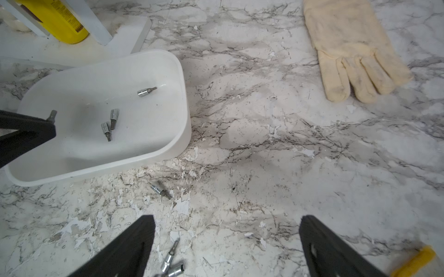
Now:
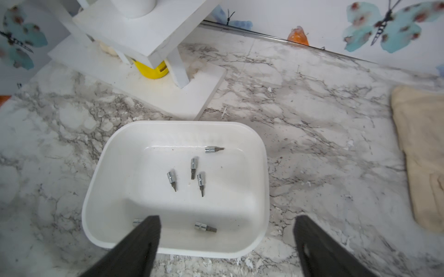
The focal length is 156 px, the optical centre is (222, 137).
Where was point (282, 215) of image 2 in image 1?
[218, 128]
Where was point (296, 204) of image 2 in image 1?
[229, 115]
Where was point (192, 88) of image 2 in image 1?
[116, 42]
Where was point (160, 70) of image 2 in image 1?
[77, 31]
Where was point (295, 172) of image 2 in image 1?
[226, 90]
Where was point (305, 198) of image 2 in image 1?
[236, 109]
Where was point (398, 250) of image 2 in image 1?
[315, 124]
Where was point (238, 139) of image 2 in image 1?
[164, 71]
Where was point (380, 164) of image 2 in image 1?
[298, 64]
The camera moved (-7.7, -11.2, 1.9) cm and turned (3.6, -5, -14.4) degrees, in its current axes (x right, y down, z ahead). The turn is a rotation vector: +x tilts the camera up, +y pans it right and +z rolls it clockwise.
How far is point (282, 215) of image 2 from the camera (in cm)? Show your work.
In image 1: (218, 128)
Lens distortion: small, but non-square pixels can throw off triangulation
Estimated depth ≈ 24.5 cm
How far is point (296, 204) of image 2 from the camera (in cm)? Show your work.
In image 1: (229, 115)
Lens distortion: small, but non-square pixels can throw off triangulation
Estimated depth ≈ 25.0 cm
